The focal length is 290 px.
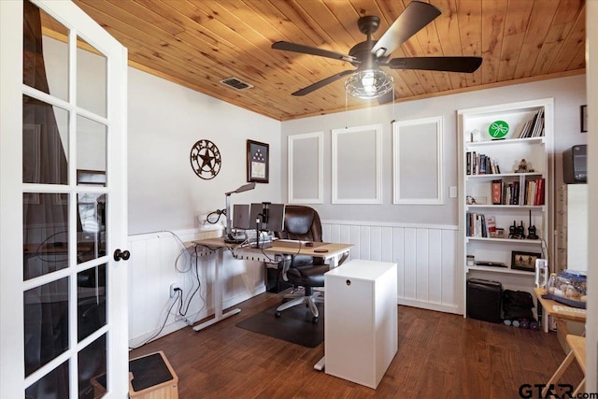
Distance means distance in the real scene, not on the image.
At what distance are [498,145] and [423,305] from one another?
189 cm

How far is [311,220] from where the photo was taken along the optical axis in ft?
11.2

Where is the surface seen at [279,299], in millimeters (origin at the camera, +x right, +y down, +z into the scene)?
(-235, 1229, 3617)

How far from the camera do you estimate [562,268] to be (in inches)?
106

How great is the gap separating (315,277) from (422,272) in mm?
1321

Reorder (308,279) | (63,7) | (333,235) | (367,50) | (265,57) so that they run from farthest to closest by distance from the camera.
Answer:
1. (333,235)
2. (308,279)
3. (265,57)
4. (367,50)
5. (63,7)

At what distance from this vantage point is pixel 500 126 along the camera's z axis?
304 centimetres

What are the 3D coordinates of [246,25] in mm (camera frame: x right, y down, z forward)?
(-351, -1157, 1960)

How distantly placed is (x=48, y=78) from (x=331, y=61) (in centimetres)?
193

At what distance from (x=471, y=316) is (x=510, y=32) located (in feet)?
8.36

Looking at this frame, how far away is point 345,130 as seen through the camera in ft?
12.7

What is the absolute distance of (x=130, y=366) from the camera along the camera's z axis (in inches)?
67.9

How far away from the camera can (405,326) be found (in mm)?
2855

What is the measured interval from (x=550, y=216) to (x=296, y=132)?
3045mm

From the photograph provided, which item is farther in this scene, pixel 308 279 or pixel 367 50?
pixel 308 279

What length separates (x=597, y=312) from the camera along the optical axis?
597mm

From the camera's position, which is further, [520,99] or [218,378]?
[520,99]

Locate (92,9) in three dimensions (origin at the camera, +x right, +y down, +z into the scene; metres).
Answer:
(-1.24, -1.14, 1.77)

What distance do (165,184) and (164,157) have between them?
25 cm

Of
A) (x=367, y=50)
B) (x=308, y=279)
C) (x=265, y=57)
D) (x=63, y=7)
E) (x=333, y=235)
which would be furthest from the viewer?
(x=333, y=235)

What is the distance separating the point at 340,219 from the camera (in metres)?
3.92

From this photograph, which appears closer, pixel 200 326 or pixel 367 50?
pixel 367 50

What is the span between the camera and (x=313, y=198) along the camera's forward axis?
13.6 ft
